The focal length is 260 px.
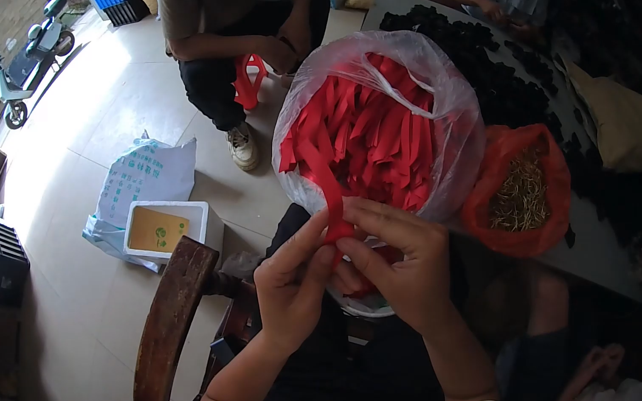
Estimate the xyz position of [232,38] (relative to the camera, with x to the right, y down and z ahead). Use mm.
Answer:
(-225, -432, 565)

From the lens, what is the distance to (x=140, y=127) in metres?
1.15

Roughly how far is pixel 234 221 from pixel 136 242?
397mm

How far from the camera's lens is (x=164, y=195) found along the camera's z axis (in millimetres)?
942

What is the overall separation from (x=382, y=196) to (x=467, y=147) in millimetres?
146

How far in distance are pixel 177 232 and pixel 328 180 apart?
826mm

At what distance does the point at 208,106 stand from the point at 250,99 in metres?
0.39

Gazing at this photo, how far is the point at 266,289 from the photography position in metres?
0.19

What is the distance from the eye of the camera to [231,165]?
1020 millimetres

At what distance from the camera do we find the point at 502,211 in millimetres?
347

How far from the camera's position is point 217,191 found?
1.01 metres

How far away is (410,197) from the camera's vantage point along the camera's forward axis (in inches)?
12.83

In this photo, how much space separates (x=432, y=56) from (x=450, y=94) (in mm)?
91

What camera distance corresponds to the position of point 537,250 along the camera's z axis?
294 millimetres

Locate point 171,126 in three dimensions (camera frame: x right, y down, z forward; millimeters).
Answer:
(-753, -388, 1137)

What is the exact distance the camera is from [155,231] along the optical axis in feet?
2.47

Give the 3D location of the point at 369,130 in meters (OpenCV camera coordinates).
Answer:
(0.068, -0.098, 0.354)

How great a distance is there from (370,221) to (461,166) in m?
0.22
